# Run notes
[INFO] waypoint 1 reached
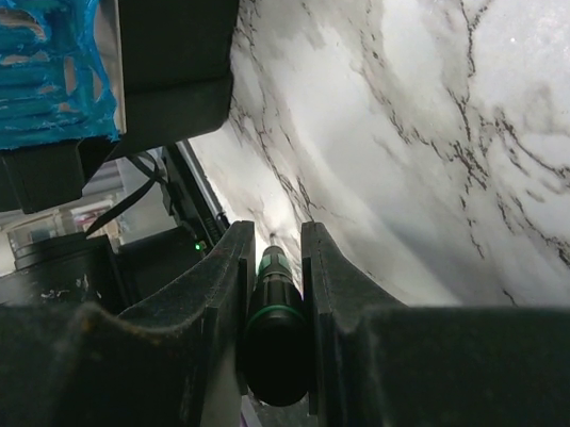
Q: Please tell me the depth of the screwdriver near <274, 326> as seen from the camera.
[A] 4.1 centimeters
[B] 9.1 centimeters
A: B
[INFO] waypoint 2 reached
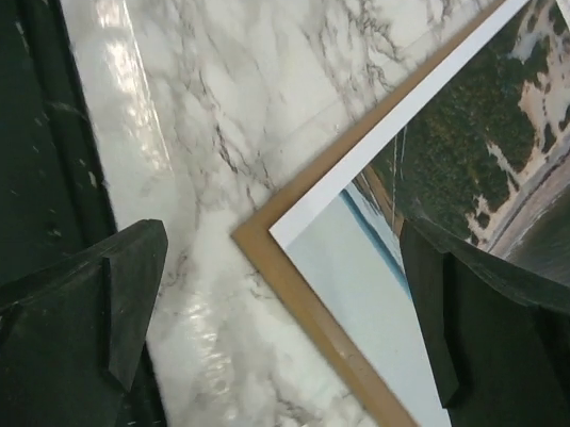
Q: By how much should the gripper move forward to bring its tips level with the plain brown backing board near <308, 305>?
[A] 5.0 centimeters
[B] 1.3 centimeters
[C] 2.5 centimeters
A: C
